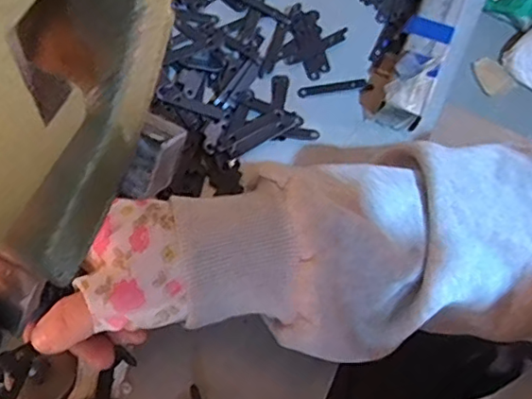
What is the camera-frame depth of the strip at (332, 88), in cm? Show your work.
Edges: (297, 93), (367, 83)
True size across the view ≈ 5.1 cm
Size in the image = sqrt((367 - 297)^2 + (93 - 83)^2) = 71 px
Focal length ≈ 570 px
Distance from the camera = focal length * true size / size in the image = 570 * 5.1 / 71 = 40.9 cm
